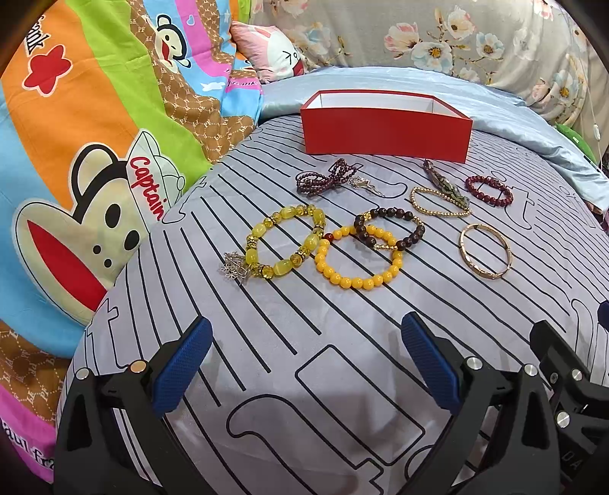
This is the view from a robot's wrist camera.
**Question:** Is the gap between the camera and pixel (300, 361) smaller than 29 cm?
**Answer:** Yes

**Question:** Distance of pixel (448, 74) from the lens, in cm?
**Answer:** 78.7 cm

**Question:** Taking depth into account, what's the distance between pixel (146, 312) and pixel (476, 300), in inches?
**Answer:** 9.8 in

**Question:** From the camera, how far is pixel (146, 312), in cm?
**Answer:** 15.2 cm

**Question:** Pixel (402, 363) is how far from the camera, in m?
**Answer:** 0.112 m

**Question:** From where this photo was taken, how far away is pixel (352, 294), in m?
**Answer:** 0.149 m

